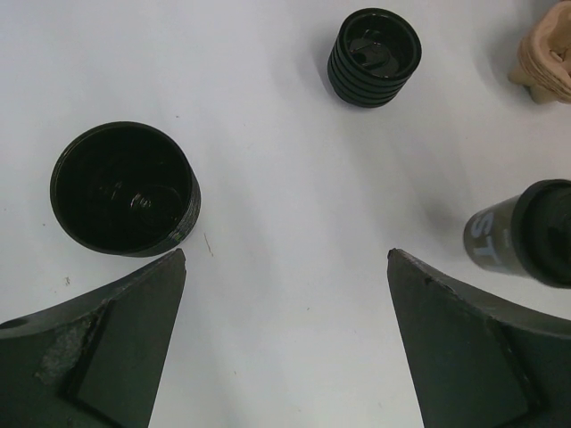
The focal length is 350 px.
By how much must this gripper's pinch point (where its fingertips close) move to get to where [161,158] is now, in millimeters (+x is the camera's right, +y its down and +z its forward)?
(-103, -66, 135)

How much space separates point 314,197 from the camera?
1.272 ft

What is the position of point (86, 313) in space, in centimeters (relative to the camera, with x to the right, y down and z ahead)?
(-4.8, 2.3, 8.1)

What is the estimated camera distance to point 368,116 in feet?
1.358

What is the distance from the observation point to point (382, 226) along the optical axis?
0.394m

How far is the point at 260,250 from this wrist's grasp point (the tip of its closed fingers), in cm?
22.3

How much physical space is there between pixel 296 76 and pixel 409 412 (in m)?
0.393

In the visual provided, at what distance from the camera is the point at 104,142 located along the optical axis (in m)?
0.257

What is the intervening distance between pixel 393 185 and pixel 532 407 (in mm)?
355

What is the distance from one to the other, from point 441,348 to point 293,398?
0.295 m

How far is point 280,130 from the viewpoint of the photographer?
1.297 ft

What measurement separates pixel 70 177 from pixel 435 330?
0.255 meters

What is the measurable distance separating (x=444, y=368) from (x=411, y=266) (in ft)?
0.117

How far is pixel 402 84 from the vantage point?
0.374m

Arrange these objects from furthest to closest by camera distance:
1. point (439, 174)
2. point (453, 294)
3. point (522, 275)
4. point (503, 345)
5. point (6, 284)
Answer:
point (439, 174) → point (6, 284) → point (522, 275) → point (453, 294) → point (503, 345)

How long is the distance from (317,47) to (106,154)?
280 mm

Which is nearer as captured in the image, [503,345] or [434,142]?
[503,345]

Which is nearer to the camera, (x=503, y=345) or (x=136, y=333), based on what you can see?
(x=503, y=345)

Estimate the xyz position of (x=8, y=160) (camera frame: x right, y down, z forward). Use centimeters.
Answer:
(-28.3, -5.6, 34.8)

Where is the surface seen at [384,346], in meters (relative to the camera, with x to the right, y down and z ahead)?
(0.103, 0.139, 0.372)

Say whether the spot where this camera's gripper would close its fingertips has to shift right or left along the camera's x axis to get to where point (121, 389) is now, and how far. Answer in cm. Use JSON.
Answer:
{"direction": "left", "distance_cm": 4.3}

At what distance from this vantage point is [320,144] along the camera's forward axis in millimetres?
399

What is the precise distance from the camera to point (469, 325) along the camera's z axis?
0.268 ft

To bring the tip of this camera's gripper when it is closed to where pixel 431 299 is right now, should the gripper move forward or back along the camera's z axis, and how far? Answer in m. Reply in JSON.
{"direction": "back", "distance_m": 0.046}

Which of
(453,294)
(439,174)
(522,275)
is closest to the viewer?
(453,294)

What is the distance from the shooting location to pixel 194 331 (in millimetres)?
347

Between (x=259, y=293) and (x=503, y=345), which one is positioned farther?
(x=259, y=293)
